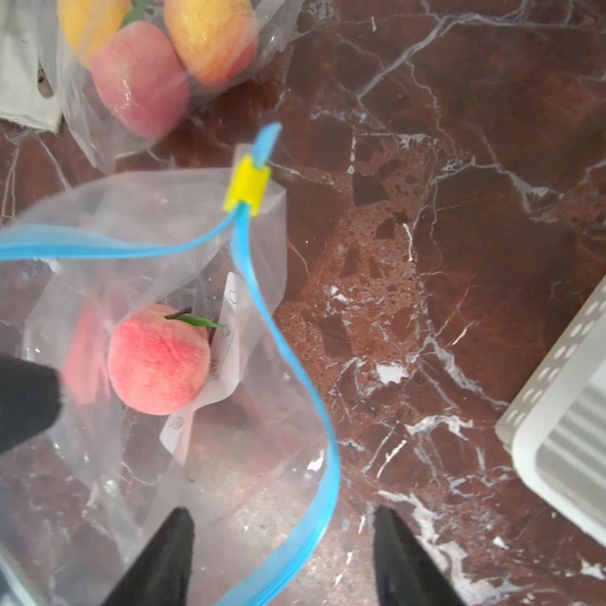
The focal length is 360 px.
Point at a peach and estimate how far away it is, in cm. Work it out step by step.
Pixel: (157, 362)
Edges: (113, 333), (201, 389)
Span in the image = sqrt((201 - 113)^2 + (389 - 333)^2) = 104 px
Real span: about 7.0 cm
Depth = focal length * real span / span in the image = 360 * 7.0 / 104 = 24.2 cm
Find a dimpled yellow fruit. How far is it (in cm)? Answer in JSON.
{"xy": [93, 14], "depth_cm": 29.5}
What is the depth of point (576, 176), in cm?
23.9
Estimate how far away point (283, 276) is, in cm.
29.1
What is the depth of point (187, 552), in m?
0.090
